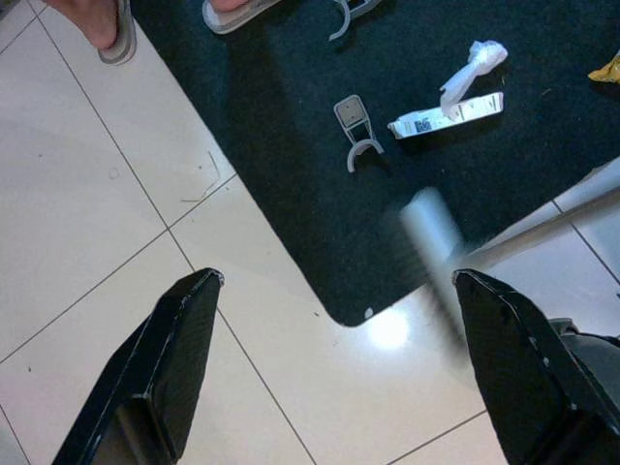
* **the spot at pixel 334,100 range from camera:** 26.3 inches
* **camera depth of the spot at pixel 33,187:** 33.6 inches
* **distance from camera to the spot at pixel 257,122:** 27.8 inches
